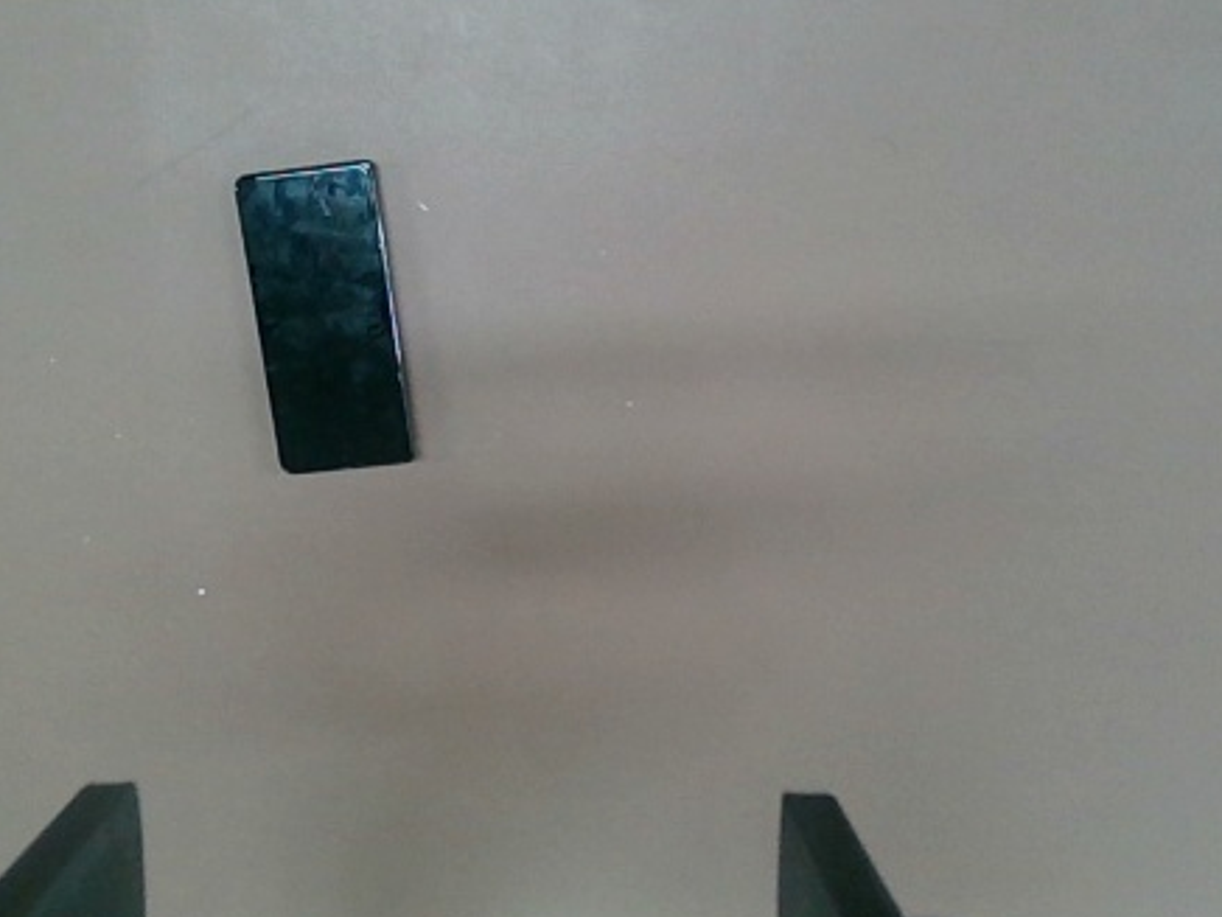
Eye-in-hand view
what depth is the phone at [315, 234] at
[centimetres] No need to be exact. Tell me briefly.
Looks like 56 cm.
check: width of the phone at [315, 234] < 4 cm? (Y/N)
N
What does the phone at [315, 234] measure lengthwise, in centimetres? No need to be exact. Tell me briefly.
It measures roughly 16 cm.
